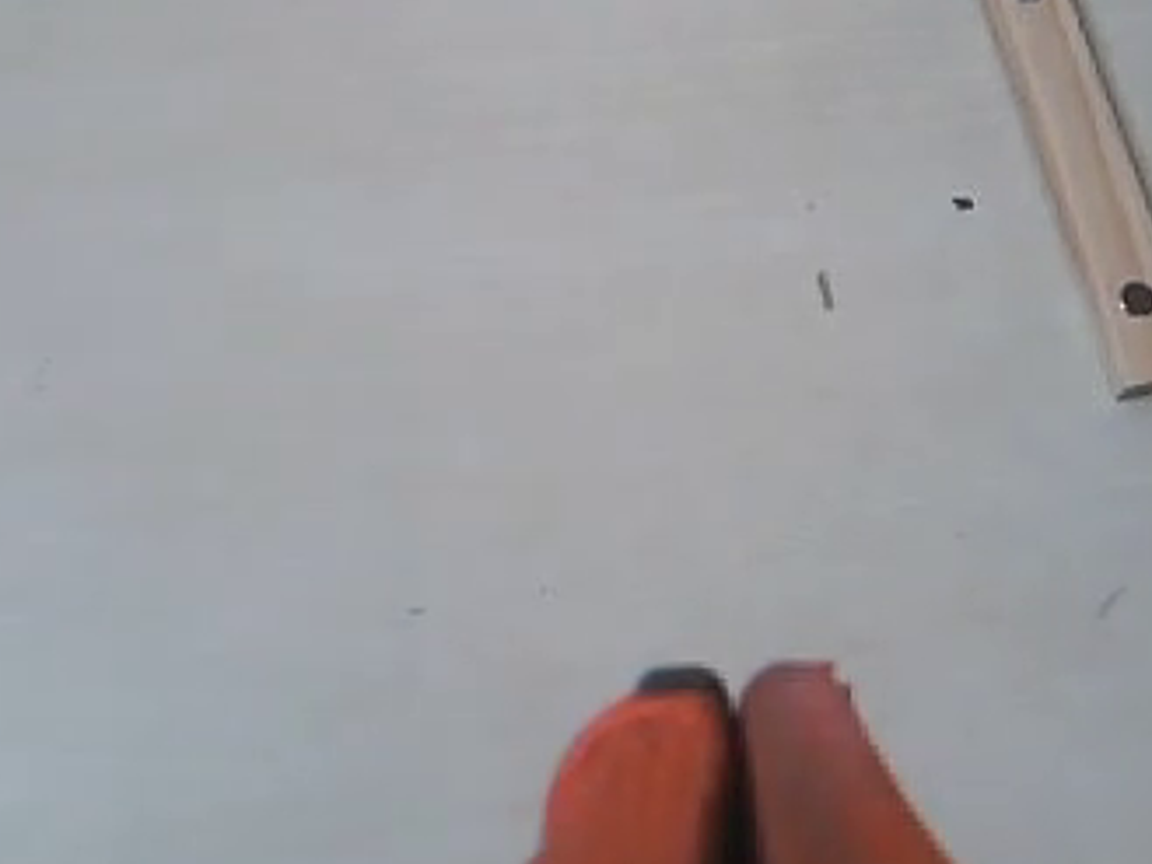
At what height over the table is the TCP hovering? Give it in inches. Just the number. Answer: 8
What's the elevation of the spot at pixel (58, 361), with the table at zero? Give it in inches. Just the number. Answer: 0
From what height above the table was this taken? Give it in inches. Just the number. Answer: 13
